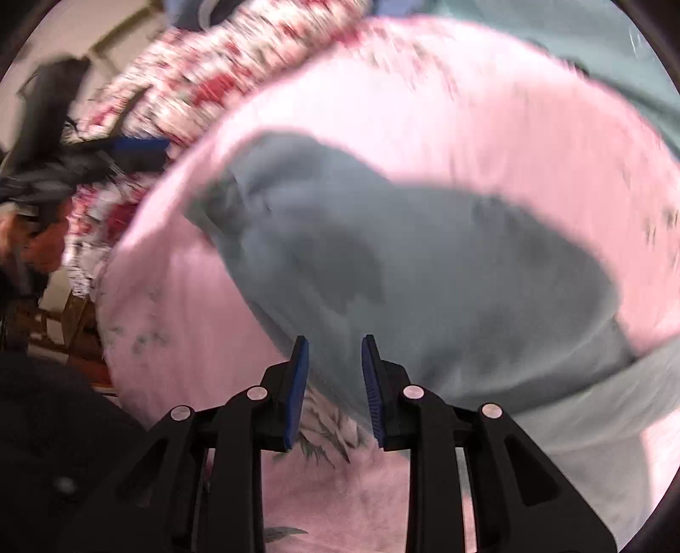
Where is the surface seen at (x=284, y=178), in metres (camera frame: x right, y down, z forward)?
(-0.048, -0.092, 0.226)

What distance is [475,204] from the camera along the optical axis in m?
0.18

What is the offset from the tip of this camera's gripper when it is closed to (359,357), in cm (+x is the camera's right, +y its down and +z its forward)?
(1.4, 1.5, 3.7)

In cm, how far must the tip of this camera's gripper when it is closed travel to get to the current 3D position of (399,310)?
6.2

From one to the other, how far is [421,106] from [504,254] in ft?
0.66

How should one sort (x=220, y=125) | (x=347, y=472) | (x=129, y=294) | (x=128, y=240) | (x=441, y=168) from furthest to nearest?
(x=220, y=125) → (x=128, y=240) → (x=129, y=294) → (x=441, y=168) → (x=347, y=472)

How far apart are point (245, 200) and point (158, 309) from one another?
14.4 centimetres

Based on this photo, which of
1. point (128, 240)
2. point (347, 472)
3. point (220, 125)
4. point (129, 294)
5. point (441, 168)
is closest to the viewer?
point (347, 472)

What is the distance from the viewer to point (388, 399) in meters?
0.08

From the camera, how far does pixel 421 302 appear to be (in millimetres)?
171

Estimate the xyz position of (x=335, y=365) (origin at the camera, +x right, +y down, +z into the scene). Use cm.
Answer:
(-0.1, 5.8, 16.7)

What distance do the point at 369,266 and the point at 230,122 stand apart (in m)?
0.34

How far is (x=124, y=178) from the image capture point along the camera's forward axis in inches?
10.89

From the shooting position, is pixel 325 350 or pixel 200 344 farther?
pixel 200 344

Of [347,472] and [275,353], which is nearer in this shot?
[347,472]

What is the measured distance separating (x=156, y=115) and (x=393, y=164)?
359mm

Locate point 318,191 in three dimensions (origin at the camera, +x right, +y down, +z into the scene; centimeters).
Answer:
(-1.6, -7.6, 21.9)

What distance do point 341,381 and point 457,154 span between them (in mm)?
221

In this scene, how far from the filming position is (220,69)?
0.28 meters

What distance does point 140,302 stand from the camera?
0.23 metres

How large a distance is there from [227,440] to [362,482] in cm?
12.8

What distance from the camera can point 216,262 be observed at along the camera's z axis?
22.8cm

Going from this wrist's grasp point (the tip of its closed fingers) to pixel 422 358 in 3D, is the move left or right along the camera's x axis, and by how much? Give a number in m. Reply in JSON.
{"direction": "right", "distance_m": 0.054}

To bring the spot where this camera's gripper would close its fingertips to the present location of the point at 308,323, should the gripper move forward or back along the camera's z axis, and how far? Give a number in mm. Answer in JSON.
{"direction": "forward", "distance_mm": 53}

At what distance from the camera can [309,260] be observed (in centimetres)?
20.0

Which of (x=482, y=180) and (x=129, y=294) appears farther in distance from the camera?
(x=129, y=294)

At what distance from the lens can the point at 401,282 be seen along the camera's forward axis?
0.588 feet
